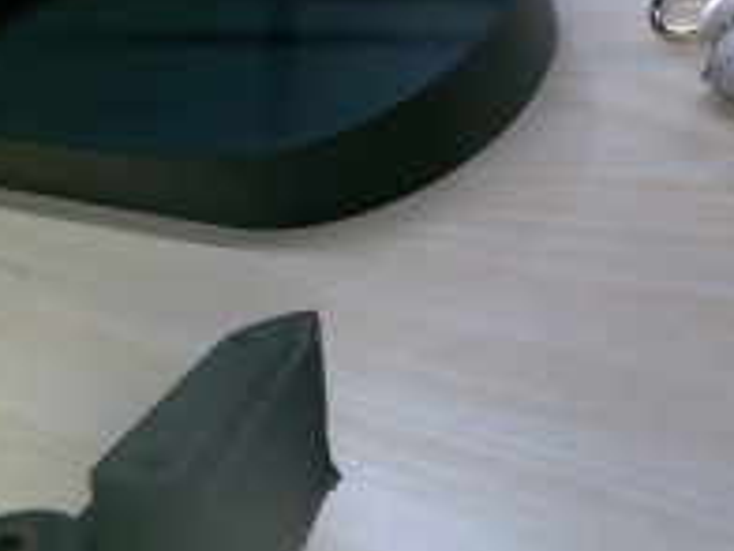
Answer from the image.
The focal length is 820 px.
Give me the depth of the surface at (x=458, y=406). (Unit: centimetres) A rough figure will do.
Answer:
~19 cm
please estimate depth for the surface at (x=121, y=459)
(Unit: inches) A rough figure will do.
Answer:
~3 in
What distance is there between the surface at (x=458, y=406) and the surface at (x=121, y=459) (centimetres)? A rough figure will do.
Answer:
~12 cm
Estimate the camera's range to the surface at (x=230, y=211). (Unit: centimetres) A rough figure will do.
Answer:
~26 cm
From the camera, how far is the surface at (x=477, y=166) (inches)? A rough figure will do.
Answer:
~9 in
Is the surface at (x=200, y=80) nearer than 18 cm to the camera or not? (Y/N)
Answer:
N
